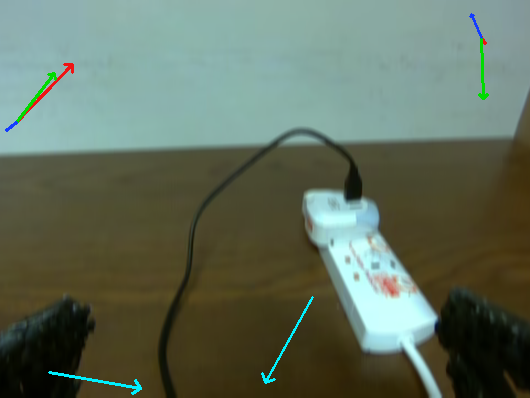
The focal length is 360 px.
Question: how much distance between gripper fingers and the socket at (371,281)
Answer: approximately 23.9 centimetres

